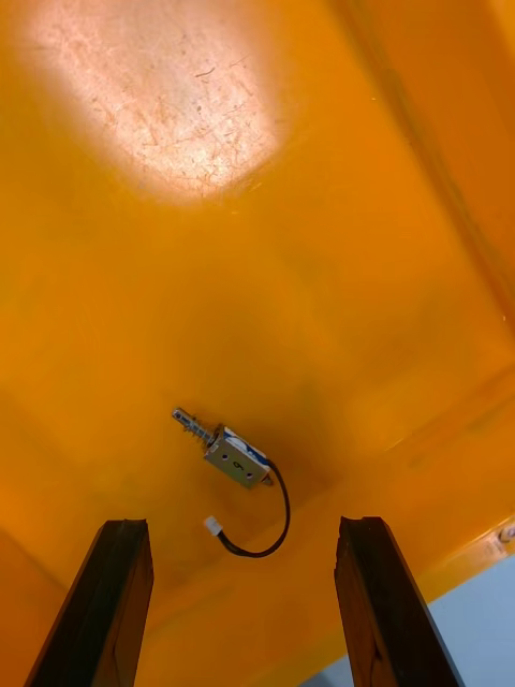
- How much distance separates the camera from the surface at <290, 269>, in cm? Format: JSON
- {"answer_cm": 19.3}
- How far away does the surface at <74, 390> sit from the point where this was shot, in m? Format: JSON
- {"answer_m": 0.198}
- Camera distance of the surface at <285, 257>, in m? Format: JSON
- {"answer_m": 0.191}
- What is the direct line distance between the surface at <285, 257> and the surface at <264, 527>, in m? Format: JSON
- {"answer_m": 0.142}
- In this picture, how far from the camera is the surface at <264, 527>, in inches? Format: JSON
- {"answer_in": 8.8}
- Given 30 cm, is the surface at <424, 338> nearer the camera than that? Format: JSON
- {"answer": true}
